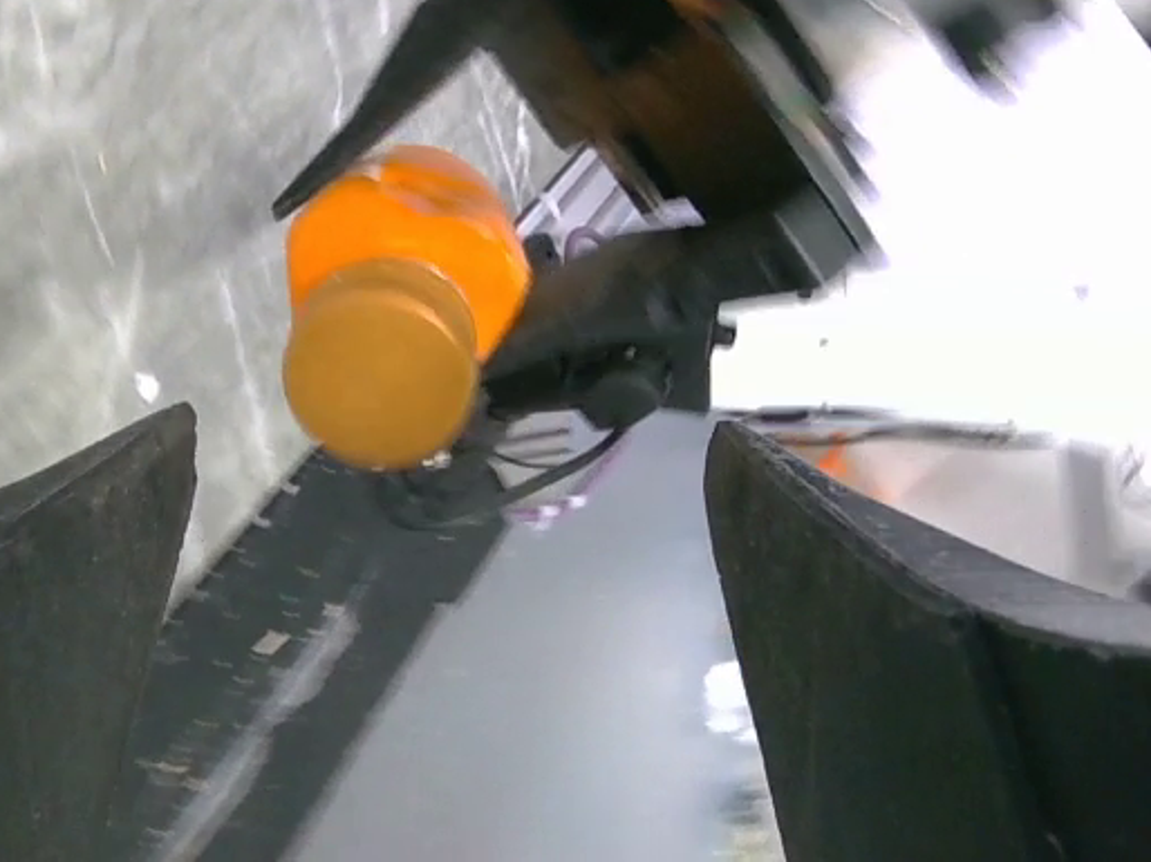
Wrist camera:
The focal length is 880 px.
distance camera the squat orange bottle at (406, 256)
A) 35.6cm
B) 19.6cm
C) 64.7cm
B) 19.6cm
distance camera the small orange bottle cap at (381, 363)
A) 29.4cm
B) 17.4cm
B) 17.4cm
Exceeds 5cm in width: the small orange bottle cap at (381, 363)?
A) Yes
B) No
B) No
